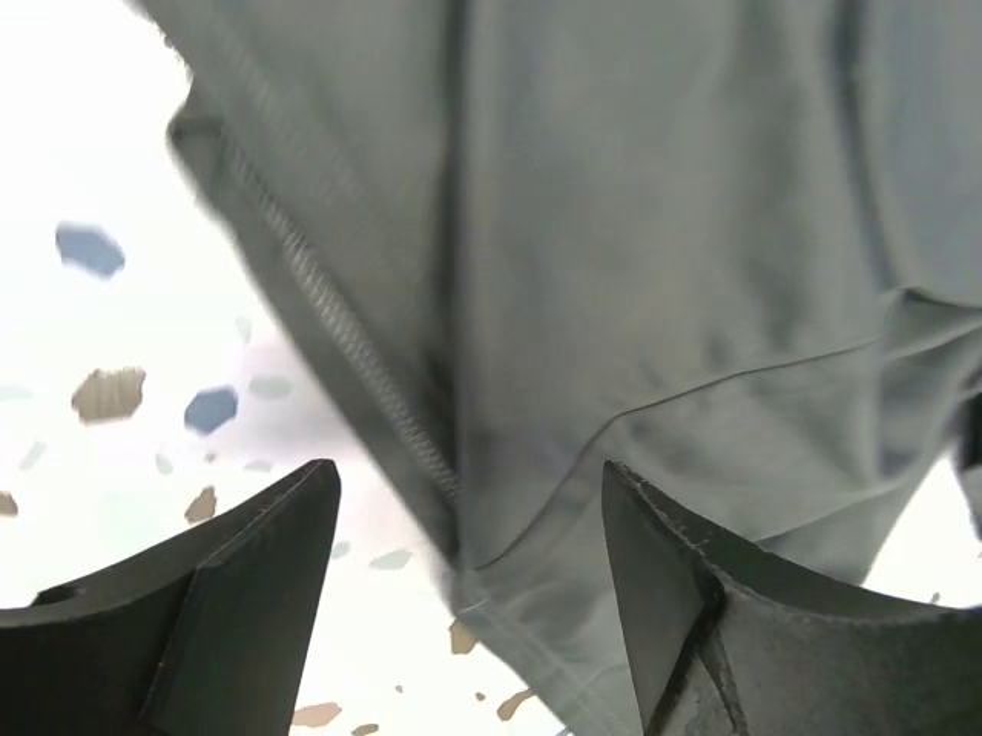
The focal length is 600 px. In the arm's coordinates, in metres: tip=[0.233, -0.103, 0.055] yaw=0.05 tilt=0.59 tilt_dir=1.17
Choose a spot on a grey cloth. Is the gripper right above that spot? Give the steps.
Grey cloth: pixel (645, 261)
Spot straight below the gripper: (432, 404)
Offset right in the picture ≈ 0.073 m
Offset up in the picture ≈ 0.043 m
Picture right, in the arm's axes = (cos(yaw), sin(yaw)) = (cos(0.05), sin(0.05)) = (0.999, 0.050)
Picture up, in the arm's axes = (-sin(yaw), cos(yaw)) = (-0.050, 0.999)
Move = offset right * picture right + offset up * picture up = 0.073 * (0.999, 0.050) + 0.043 * (-0.050, 0.999) = (0.071, 0.047) m
Target = tip + move = (0.233, -0.103) + (0.071, 0.047) = (0.304, -0.056) m
Distance to move = sqrt(0.071^2 + 0.047^2) = 0.085 m
Lined up (within 0.02 m)? 0.085 >= 0.02, so no
